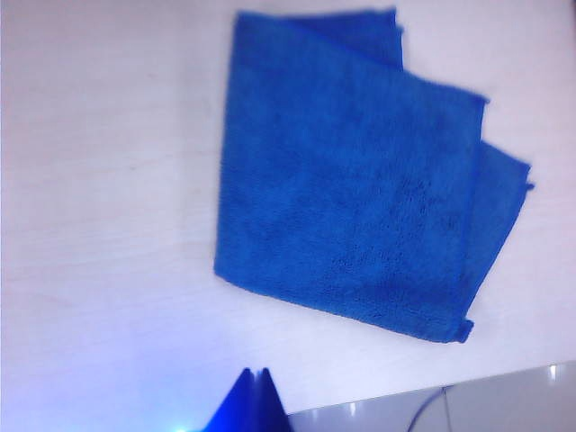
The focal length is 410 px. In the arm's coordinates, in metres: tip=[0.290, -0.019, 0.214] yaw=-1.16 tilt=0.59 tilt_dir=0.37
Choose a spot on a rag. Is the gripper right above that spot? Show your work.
Rag: at (360, 180)
Going straight down, the gripper lands at: (275, 283)
Gap right in the picture ≈ 0.053 m
Gap up in the picture ≈ 0.066 m
Picture right, in the arm's axes = (cos(yaw), sin(yaw)) = (cos(-1.16), sin(-1.16)) = (0.399, -0.917)
Picture up, in the arm's axes = (-sin(yaw), cos(yaw)) = (0.917, 0.399)
Move = gap right · picture right + gap up · picture up = 0.053 · (0.399, -0.917) + 0.066 · (0.917, 0.399) = (0.082, -0.022) m
Goal = tip + move = (0.290, -0.019) + (0.082, -0.022) = (0.372, -0.041) m
Length of the move = √(0.082² + (-0.022)²) = 0.085 m
Lined up (within 0.02 m)? 0.085 ≥ 0.02, so no
